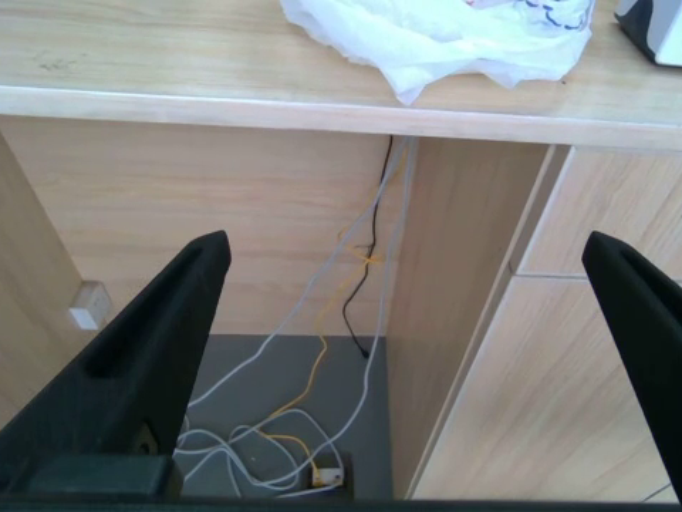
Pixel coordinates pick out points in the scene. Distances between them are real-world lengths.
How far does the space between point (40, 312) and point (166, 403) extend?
1052 millimetres

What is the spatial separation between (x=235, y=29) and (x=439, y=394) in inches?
19.54

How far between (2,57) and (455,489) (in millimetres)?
808

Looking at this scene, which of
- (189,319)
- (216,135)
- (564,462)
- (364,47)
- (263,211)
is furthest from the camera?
(263,211)

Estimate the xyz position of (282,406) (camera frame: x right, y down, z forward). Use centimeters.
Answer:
(-14.0, 36.9, 113.9)

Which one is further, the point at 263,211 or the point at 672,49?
the point at 263,211

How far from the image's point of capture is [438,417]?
24.80 inches

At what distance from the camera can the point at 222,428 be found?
110.5cm

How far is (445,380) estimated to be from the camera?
59.3 cm

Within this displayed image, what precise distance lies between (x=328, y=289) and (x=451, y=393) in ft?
1.93

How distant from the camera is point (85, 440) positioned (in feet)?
0.23

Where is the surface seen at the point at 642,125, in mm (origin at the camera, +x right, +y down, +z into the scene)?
(199, -85, 292)

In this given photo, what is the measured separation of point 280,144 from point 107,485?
0.83m

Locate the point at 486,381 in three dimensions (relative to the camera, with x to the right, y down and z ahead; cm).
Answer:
(17.4, 15.1, 53.7)

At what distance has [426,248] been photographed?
0.74 m

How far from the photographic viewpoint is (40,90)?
291 millimetres

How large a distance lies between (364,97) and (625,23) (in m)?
0.28

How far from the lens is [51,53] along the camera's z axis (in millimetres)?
327

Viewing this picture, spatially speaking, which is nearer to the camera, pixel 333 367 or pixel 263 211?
pixel 263 211

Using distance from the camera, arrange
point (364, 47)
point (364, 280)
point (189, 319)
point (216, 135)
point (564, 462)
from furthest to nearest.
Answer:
point (364, 280) → point (216, 135) → point (564, 462) → point (364, 47) → point (189, 319)

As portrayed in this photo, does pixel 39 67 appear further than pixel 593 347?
No

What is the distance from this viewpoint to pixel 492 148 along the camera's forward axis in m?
0.45

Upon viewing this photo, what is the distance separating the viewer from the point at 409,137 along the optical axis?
0.80 metres
